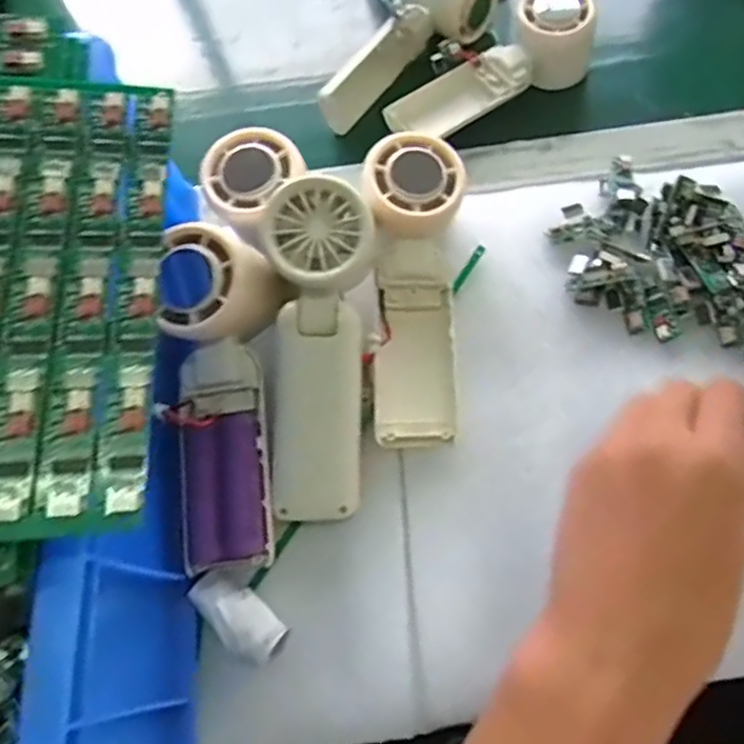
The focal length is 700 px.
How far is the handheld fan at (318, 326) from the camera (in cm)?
35.6
